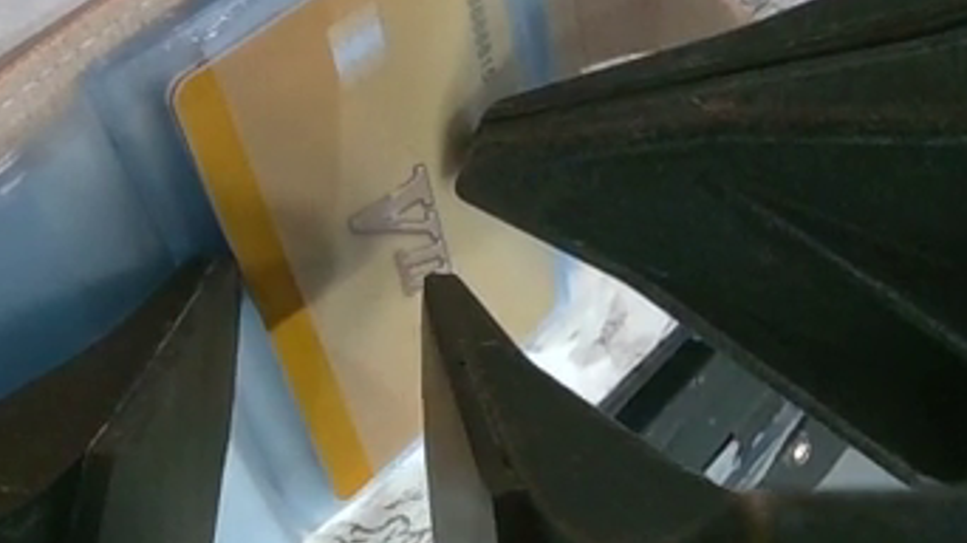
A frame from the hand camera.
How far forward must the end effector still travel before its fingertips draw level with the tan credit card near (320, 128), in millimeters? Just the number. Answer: 18
